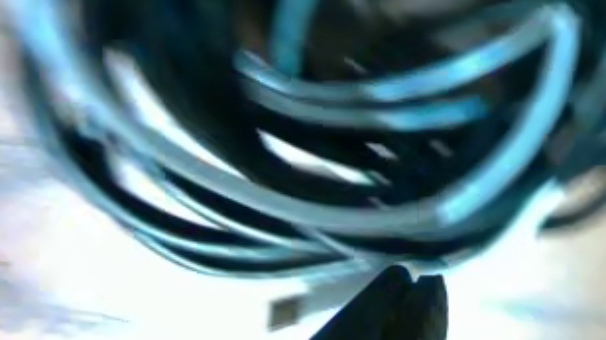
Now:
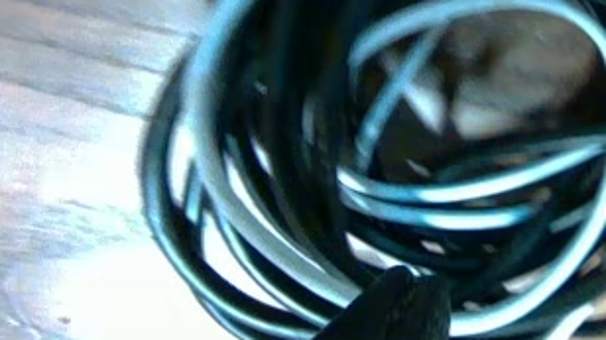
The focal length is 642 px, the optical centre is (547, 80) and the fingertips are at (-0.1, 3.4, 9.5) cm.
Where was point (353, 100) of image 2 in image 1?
out of view
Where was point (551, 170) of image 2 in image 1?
[503, 53]
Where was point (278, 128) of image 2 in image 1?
[166, 24]
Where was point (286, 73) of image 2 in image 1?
out of view
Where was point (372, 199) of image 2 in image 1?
[301, 101]
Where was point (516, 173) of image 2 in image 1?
[463, 60]
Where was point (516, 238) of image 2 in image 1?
[471, 137]
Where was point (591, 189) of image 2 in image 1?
[541, 69]
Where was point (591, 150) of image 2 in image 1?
[536, 22]
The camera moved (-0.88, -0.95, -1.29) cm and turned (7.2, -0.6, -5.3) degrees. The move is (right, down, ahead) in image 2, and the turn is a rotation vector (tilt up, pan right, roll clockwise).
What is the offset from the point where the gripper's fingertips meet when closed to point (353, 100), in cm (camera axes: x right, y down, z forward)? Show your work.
In image 1: out of view, so can't triangulate
Estimated depth ≈ 12.2 cm
Right of the camera = (x − centre x) × depth / focal length = (353 − 547) × 12.2 / 642 = -3.7 cm
Down from the camera = (y − centre y) × depth / focal length = (100 − 80) × 12.2 / 642 = 0.4 cm
From the fingertips = (right, down, depth) − fingertips = (-3.7, 0.4, 12.2) − (-0.1, 3.4, 9.5) = (-3.6, -3.0, 2.7) cm
Would closing now pinch that exact spot? no
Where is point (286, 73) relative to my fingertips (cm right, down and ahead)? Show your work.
In image 1: out of view, so can't triangulate
Estimated depth ≈ 11.6 cm
Right of the camera = (x − centre x) × depth / focal length = (286 − 547) × 11.6 / 642 = -4.7 cm
Down from the camera = (y − centre y) × depth / focal length = (73 − 80) × 11.6 / 642 = -0.1 cm
From the fingertips = (right, down, depth) − fingertips = (-4.7, -0.1, 11.6) − (-0.1, 3.4, 9.5) = (-4.6, -3.5, 2.1) cm
Would closing now pinch that exact spot? no
